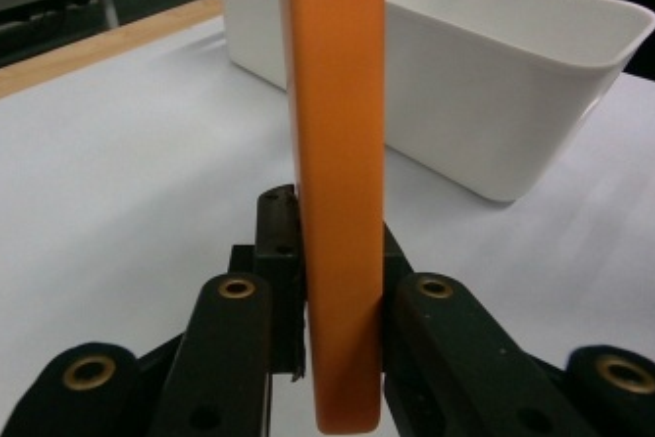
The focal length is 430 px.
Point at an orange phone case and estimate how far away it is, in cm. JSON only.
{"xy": [332, 2], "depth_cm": 6.2}
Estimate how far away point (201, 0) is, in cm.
53.2
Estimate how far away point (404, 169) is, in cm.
27.9
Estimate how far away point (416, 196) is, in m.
0.261
